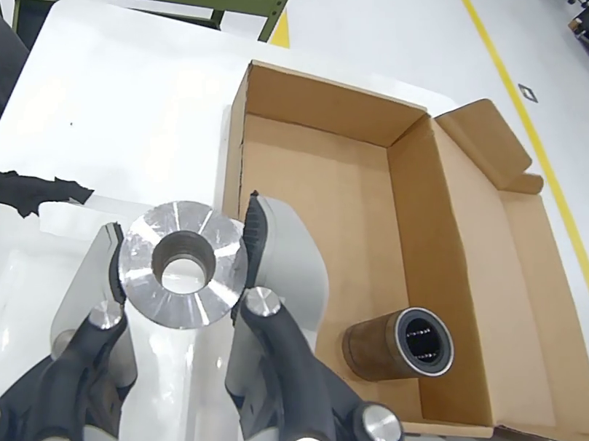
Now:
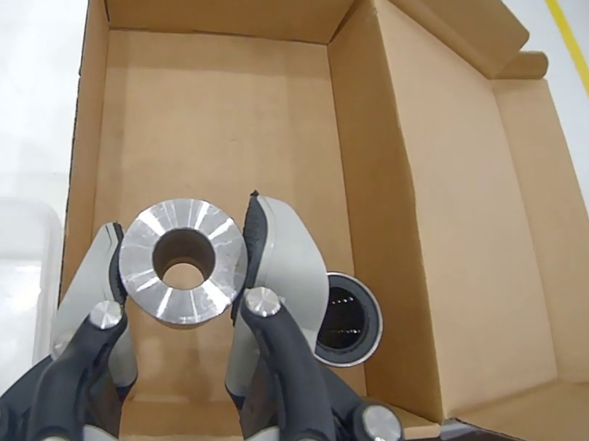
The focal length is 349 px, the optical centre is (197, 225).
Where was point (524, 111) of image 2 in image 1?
[524, 217]
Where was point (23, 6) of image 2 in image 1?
[169, 81]
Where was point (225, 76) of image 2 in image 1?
[316, 158]
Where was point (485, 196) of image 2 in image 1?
[504, 274]
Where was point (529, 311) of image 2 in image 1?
[535, 368]
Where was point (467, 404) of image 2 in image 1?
[506, 420]
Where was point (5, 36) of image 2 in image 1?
[155, 100]
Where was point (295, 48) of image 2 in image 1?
[365, 146]
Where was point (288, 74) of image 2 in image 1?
[360, 164]
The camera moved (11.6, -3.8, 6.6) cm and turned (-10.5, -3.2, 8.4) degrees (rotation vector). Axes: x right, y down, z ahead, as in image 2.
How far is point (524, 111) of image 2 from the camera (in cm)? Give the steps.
Same point in image 1: (524, 217)
Lens distortion: too large to triangulate
Depth by eye ≈ 33.8 cm
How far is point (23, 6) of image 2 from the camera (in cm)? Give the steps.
Same point in image 1: (169, 81)
Lens distortion: too large to triangulate
Depth by eye ≈ 30.7 cm
